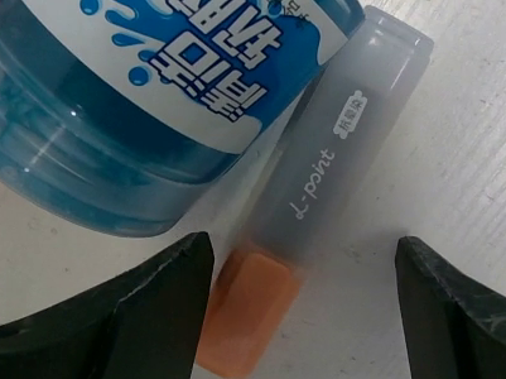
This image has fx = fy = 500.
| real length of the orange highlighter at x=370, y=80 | 11.4 cm |
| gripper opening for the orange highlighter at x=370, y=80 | 2.5 cm |
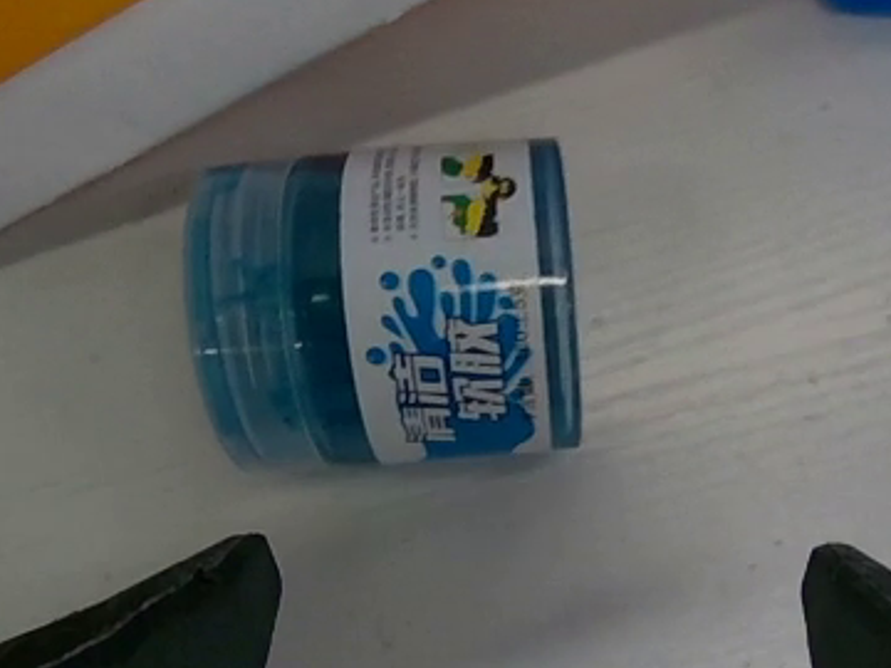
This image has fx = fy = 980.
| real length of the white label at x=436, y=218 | 5.9 cm |
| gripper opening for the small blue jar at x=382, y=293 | 6.9 cm |
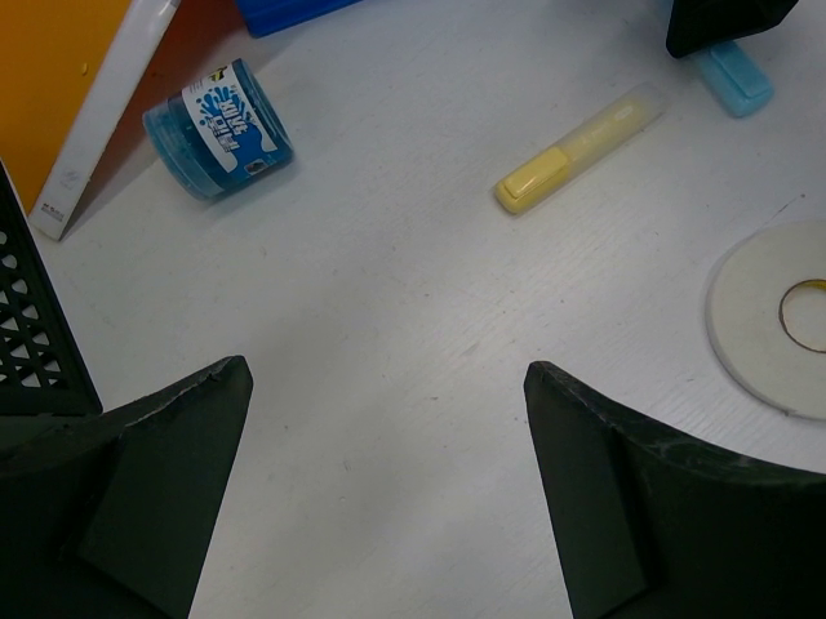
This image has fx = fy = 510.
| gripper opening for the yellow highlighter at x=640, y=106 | 2.3 cm |
